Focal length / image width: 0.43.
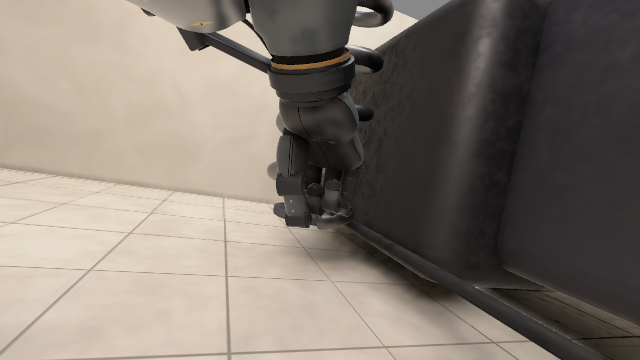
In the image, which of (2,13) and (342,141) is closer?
(342,141)

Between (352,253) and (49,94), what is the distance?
194.9 cm

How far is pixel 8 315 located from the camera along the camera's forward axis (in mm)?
492

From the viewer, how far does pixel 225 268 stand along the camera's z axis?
85.2 cm

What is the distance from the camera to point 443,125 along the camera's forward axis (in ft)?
2.529

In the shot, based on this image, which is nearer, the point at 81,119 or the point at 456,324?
the point at 456,324

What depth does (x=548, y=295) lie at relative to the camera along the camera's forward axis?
1193mm

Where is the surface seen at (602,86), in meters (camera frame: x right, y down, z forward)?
(0.592, -0.196, 0.600)

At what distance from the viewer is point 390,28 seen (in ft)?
7.607

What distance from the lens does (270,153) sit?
2116mm

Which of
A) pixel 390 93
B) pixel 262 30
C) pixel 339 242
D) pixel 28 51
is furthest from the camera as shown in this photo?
pixel 28 51

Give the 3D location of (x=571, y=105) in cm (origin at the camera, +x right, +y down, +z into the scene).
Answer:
(57.0, -16.9, 64.9)

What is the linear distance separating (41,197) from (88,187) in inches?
14.30

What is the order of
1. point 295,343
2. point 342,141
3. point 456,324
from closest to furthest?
point 342,141
point 295,343
point 456,324

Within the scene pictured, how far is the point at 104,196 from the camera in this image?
1436mm

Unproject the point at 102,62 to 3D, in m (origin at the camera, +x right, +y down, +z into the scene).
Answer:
(-1.317, -0.711, 1.733)

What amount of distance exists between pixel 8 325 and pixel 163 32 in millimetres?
1852

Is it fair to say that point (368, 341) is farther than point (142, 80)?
No

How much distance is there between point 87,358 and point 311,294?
1.595 feet

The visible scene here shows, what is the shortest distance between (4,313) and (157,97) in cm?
163.0

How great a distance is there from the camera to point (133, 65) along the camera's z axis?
178.5cm

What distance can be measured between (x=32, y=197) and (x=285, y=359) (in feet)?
4.414

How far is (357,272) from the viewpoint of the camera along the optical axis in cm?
103.3
